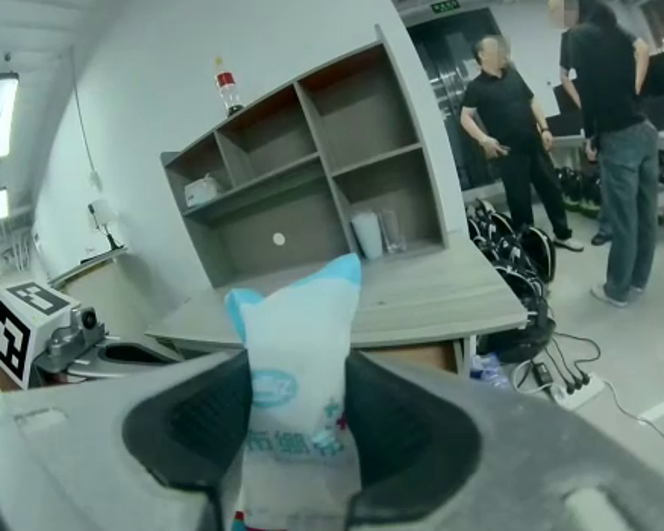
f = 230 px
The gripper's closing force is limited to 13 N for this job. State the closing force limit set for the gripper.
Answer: The gripper's closing force is limited to 13 N.
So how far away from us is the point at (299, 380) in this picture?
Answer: 90mm
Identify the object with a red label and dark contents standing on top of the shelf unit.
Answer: It is a bottle of dark liquid that looks like cola.
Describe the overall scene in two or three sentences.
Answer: A gripper with dark, padded jaws holds a white and light blue packet in front of a desk with a grey shelf unit on it. Two people in dark tops stand at the right, near black items and cables on the floor. The room has white walls and ceiling lights.
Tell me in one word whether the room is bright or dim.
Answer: Bright.
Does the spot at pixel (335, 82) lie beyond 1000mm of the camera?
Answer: no
